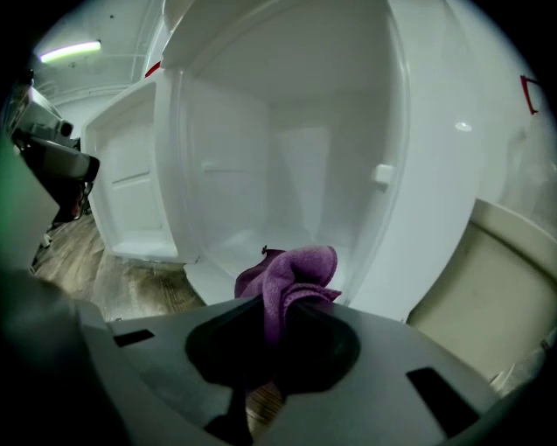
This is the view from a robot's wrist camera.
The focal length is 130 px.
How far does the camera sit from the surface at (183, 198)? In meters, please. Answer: About 0.192 meters.
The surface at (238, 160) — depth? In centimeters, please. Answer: About 22.9 centimeters.
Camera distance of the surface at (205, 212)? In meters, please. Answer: About 0.229 meters.
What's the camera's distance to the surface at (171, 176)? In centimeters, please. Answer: About 16.6 centimeters.
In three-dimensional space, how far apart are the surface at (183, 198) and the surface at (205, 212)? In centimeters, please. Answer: About 4.9 centimeters.
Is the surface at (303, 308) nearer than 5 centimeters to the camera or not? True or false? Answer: False.
